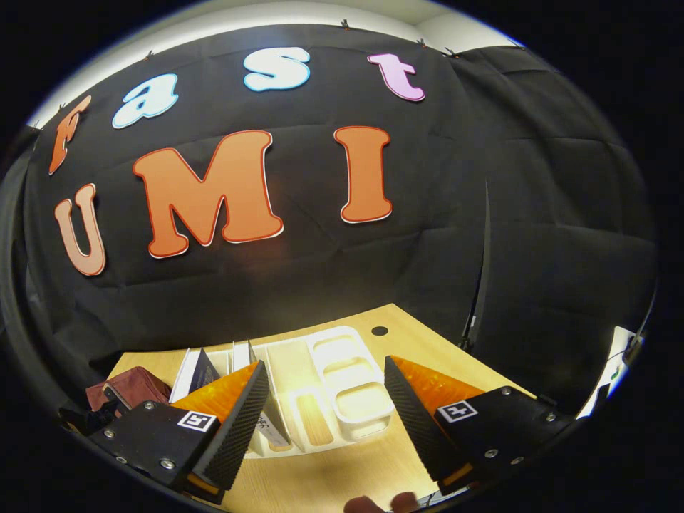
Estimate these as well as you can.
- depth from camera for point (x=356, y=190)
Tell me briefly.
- Looks like 578 mm.
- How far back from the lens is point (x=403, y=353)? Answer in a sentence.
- That's 581 mm.
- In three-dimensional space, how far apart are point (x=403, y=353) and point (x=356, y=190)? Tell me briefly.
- Close to 525 mm.
